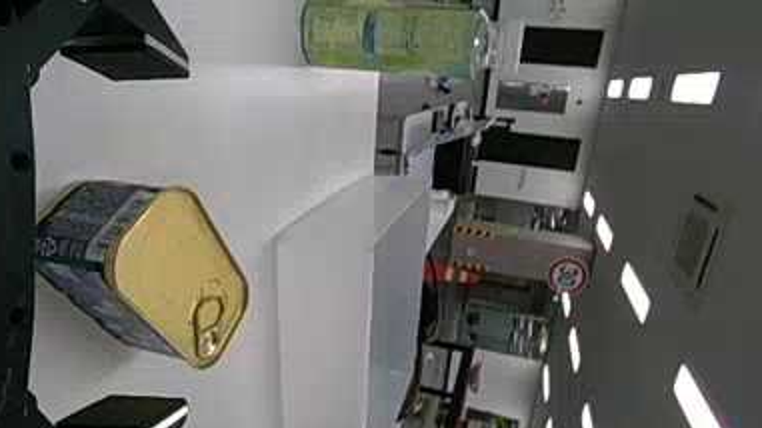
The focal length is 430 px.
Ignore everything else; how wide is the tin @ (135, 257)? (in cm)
Something like 7.5 cm.
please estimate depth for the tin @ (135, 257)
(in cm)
About 17.2 cm from the camera.
